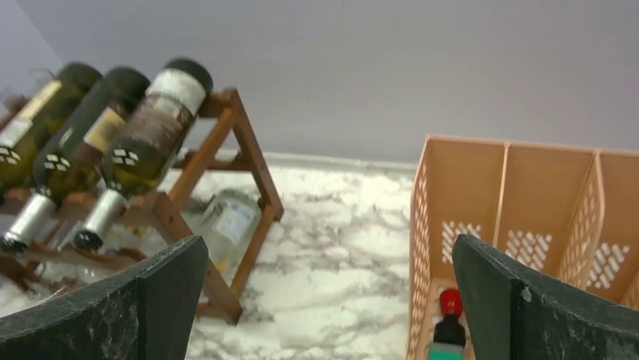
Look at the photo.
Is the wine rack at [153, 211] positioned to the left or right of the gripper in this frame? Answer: left
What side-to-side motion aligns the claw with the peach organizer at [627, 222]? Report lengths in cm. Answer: right 29.1
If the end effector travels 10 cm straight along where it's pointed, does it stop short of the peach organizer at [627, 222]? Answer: Yes
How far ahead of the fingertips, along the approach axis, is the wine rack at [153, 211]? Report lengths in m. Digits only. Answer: 0.194
